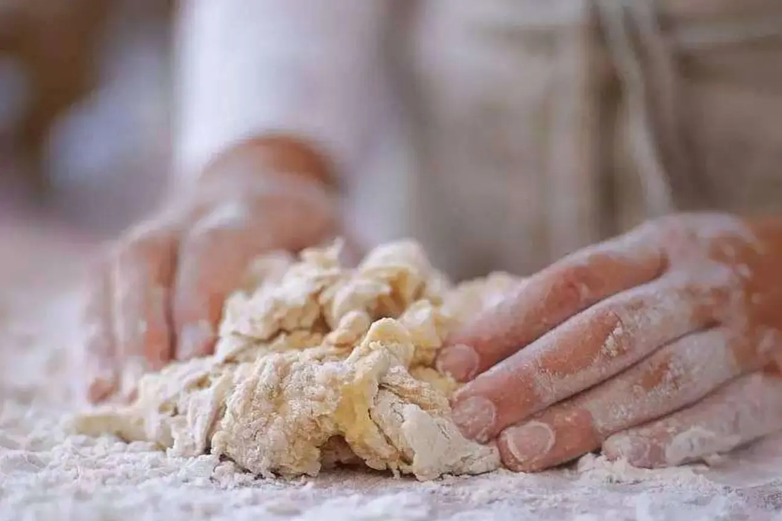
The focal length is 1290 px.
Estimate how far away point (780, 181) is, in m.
0.595
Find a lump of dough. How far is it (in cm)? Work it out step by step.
Pixel: (321, 372)
Opposite edges: (74, 425), (515, 281)
Size in the image = sqrt((515 - 74)^2 + (425 - 281)^2) = 464 px
Actual size ≈ 15.5 cm
Distance from the camera = focal length * actual size / size in the image = 1290 * 15.5 / 464 = 43.1 cm
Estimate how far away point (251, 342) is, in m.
0.454
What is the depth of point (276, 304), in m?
0.456
